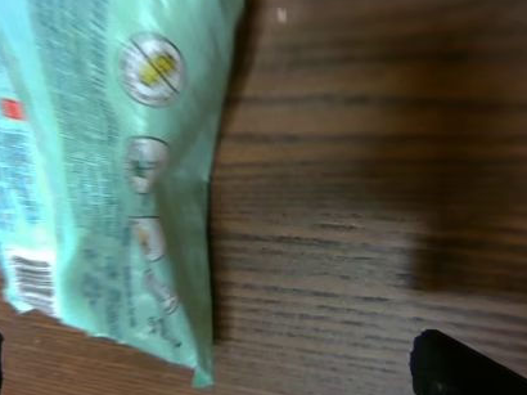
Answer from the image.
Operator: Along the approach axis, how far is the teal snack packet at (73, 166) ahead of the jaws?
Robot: 0.8 in
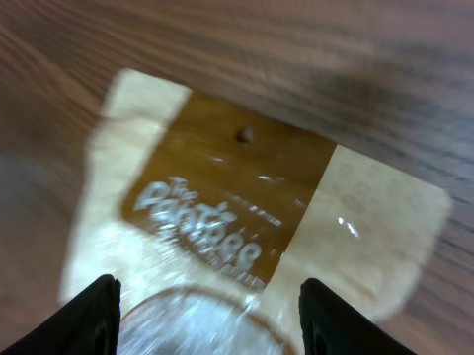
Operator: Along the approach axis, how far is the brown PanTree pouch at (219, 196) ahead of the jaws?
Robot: 1.6 in
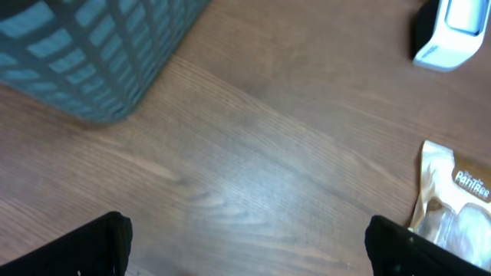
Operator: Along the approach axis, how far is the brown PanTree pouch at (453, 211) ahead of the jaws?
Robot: 8.4 in
